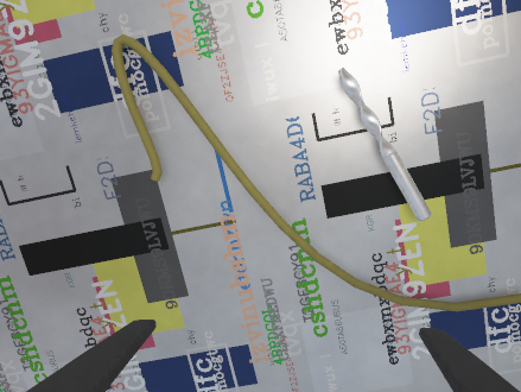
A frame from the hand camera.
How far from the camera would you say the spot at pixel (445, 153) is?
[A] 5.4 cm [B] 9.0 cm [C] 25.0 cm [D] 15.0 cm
C
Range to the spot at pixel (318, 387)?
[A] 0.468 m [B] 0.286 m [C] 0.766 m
B
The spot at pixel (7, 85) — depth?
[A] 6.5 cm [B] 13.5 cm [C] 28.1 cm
C
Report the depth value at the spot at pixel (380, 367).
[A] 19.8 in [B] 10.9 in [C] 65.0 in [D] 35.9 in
B
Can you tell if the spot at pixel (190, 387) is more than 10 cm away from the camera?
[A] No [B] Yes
B
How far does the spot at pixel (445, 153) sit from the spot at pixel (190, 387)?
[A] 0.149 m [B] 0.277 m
B
